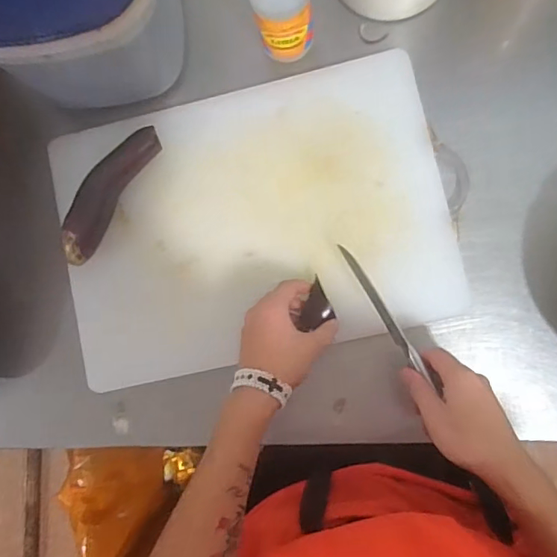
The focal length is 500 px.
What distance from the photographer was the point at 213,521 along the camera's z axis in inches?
14.85

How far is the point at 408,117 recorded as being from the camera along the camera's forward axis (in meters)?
0.56

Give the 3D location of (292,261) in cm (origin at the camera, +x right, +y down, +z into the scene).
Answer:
(1.6, -1.9, 56.1)

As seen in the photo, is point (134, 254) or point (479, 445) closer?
point (479, 445)

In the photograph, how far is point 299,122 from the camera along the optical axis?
0.56 meters

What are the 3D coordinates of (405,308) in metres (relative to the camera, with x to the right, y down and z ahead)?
(0.144, 0.034, 0.563)

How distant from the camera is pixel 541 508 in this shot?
0.38 meters

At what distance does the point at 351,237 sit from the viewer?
1.859 ft

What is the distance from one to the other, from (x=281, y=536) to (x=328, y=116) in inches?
16.84

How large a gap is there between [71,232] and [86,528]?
1.724ft

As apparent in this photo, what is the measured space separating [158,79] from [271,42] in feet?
0.49

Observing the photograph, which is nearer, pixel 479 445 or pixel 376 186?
pixel 479 445

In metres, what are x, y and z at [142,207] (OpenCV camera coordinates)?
(-0.156, -0.082, 0.575)

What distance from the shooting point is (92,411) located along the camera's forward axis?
572mm

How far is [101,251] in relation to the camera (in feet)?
1.89

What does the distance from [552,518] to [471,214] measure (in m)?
0.32

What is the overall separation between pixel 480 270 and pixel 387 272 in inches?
4.07

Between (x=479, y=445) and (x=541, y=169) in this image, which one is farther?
(x=541, y=169)

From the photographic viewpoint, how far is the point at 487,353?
0.54m

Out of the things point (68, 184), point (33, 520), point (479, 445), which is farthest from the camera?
point (33, 520)

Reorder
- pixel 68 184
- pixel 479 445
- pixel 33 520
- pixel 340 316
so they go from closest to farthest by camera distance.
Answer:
pixel 479 445 < pixel 340 316 < pixel 68 184 < pixel 33 520

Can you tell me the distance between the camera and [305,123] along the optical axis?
55.8cm

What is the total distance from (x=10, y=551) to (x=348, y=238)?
1.46 m
